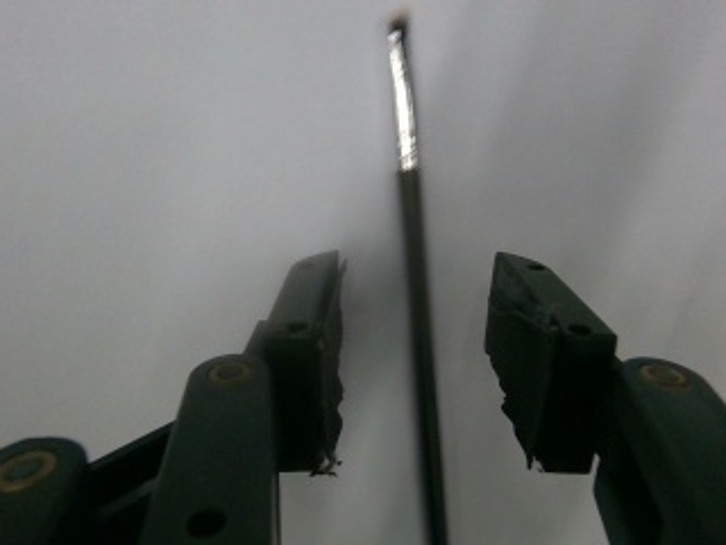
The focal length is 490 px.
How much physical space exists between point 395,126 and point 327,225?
29 millimetres

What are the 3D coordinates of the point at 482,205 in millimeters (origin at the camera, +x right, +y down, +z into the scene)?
(30, -17, 125)

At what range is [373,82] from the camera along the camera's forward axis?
0.380 ft

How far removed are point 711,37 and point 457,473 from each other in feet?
0.437

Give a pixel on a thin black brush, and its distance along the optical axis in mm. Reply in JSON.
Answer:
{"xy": [414, 284], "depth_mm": 127}

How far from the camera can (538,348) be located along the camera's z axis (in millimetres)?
77

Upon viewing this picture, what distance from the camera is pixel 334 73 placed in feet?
0.376

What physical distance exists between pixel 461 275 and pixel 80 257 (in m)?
0.093

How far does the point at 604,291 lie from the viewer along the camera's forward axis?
134 millimetres

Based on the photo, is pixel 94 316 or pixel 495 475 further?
pixel 495 475

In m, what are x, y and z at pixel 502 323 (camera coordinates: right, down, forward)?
(0.027, 0.010, 0.094)

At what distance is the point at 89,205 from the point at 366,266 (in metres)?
0.067

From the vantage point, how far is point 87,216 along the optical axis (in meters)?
0.115

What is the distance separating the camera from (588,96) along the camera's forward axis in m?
0.122

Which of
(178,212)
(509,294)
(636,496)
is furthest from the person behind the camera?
(178,212)

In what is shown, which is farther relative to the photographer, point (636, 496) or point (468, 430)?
point (468, 430)

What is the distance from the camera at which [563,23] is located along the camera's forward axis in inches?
4.64

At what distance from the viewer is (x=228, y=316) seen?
12.4 centimetres
